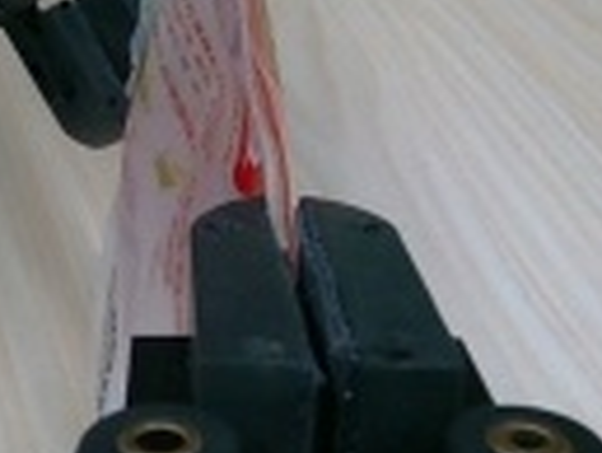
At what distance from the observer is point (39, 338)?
317 mm

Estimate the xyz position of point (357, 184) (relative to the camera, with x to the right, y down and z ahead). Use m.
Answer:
(0.018, -0.015, 0.354)

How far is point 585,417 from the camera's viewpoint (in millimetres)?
308

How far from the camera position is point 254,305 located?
0.09m

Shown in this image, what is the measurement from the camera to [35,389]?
12.09 inches

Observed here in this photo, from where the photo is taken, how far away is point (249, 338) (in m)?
0.08

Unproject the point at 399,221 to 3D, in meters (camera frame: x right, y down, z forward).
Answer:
(0.032, -0.002, 0.347)

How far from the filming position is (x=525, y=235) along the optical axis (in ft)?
1.13

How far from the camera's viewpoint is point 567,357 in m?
0.32

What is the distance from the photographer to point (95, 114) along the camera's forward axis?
0.838 feet

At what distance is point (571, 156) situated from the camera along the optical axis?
36.4 cm

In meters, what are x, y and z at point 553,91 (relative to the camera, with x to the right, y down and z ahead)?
(0.090, -0.049, 0.380)
